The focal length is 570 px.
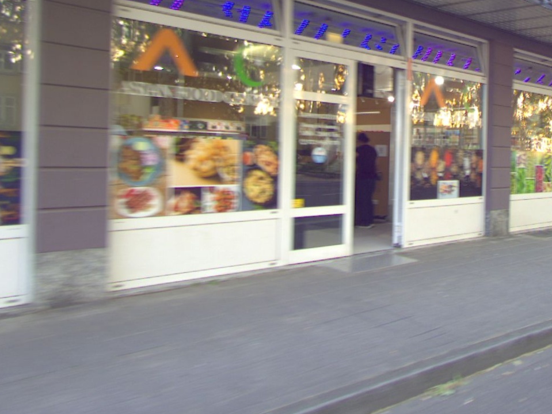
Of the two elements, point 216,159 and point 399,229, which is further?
point 399,229

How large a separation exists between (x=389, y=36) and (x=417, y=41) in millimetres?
977

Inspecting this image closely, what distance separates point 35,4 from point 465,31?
5750 mm

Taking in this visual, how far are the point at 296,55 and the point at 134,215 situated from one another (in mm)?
2383

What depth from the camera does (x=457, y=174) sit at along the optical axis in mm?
8043

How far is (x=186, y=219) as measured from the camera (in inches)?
220

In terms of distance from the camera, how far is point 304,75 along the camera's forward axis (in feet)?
46.7

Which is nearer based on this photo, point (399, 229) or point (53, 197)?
point (53, 197)

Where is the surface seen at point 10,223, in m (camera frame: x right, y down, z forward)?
(-2.00, 0.11, 4.71)

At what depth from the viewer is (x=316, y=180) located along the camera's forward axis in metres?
9.66

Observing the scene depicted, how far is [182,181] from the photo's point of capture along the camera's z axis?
18.2 feet

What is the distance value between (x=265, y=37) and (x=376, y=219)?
5.27 m

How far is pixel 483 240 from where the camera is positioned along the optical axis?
26.6ft

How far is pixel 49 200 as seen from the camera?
15.6 ft

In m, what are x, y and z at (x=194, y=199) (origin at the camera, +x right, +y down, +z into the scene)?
(-0.76, -0.08, 5.59)

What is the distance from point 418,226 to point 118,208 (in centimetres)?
406

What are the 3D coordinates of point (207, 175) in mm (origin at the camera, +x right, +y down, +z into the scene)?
(-647, -294, 5653)

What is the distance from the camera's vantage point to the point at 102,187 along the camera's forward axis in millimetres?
4963

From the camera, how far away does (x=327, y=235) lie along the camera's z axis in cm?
847

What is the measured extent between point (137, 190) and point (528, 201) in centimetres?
686

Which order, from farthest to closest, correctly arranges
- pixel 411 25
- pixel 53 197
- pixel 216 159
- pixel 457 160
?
pixel 457 160 > pixel 411 25 > pixel 216 159 > pixel 53 197

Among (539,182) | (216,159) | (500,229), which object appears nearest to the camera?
(216,159)
